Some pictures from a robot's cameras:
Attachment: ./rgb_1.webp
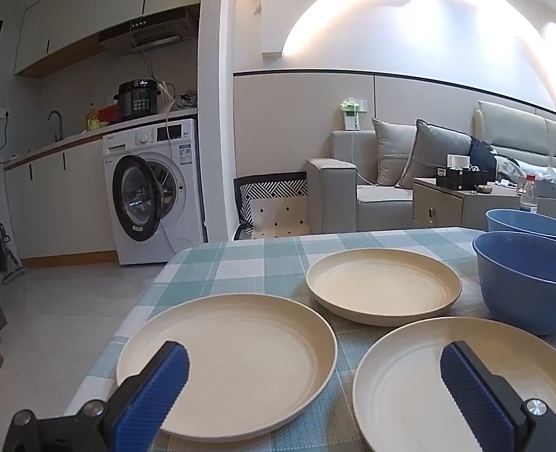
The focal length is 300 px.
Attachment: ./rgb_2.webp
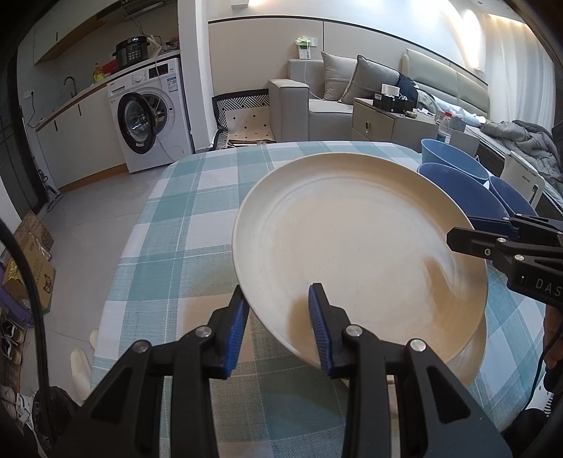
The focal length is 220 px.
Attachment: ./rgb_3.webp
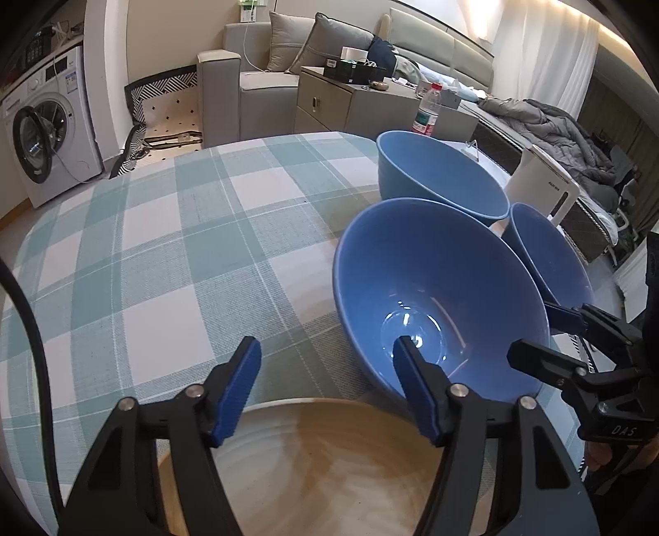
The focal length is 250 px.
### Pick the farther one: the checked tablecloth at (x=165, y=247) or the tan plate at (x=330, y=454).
the checked tablecloth

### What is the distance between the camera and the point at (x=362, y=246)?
16 cm

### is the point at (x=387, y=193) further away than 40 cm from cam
no

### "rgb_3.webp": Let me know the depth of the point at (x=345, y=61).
57 cm

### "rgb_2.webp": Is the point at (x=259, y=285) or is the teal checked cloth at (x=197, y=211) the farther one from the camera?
the teal checked cloth at (x=197, y=211)

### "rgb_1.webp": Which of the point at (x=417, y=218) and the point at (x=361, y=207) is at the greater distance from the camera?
the point at (x=361, y=207)

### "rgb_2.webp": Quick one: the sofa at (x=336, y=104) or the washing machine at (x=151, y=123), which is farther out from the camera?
the sofa

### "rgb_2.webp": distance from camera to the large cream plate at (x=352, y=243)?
16 cm

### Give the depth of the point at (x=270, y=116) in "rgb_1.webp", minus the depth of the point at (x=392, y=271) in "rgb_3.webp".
190 cm

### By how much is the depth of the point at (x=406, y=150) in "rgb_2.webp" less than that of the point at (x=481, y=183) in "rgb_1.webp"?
40 cm

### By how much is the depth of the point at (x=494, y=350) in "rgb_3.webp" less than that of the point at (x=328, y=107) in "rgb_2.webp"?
115 cm

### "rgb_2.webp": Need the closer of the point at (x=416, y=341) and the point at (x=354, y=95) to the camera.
the point at (x=416, y=341)

